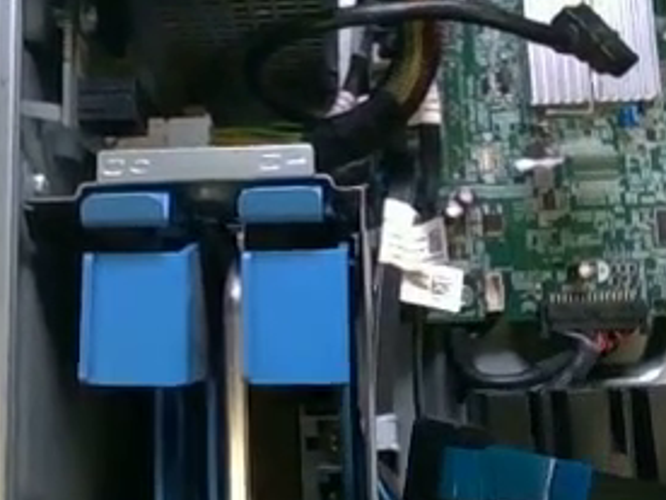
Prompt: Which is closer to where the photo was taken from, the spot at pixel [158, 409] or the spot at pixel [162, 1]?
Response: the spot at pixel [158, 409]

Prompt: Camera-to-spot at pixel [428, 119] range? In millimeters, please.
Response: 276 millimetres

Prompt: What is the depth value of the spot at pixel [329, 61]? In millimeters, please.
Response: 306 millimetres

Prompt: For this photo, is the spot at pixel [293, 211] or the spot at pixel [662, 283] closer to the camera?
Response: the spot at pixel [293, 211]

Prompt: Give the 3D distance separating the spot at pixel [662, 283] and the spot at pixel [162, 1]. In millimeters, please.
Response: 190 millimetres

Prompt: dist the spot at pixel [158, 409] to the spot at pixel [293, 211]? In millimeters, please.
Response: 58 millimetres

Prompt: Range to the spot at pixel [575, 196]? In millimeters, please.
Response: 326 millimetres

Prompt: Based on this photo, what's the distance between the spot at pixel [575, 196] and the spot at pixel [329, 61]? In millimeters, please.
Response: 96 millimetres

